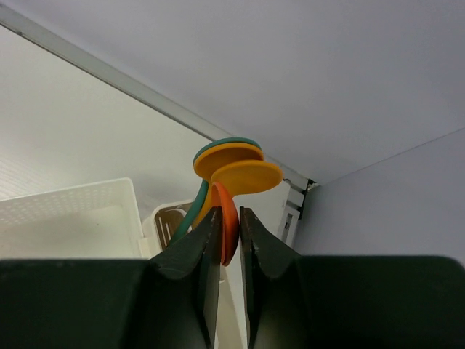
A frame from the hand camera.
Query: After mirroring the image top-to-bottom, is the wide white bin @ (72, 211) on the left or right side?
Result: left
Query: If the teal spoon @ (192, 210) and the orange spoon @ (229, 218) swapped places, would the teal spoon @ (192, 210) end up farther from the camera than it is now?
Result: no
